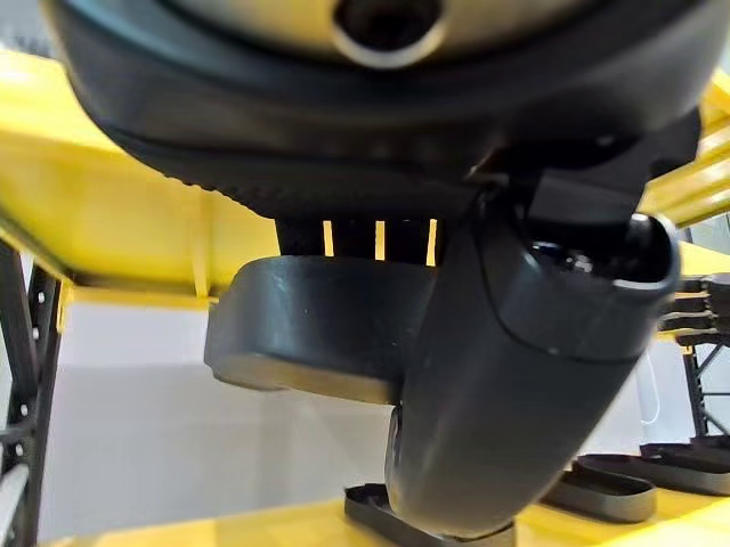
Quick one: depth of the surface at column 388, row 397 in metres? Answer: 0.089 meters
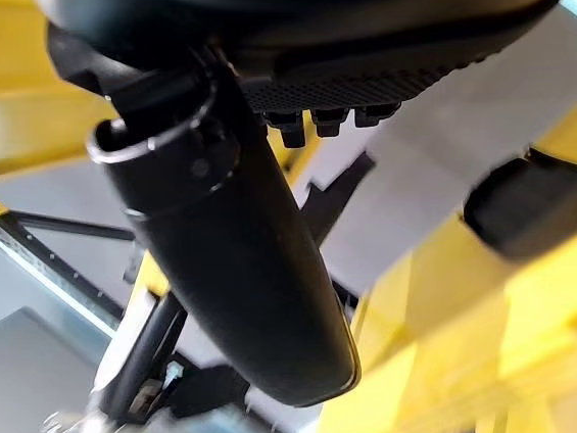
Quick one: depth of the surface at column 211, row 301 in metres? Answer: 0.069 meters
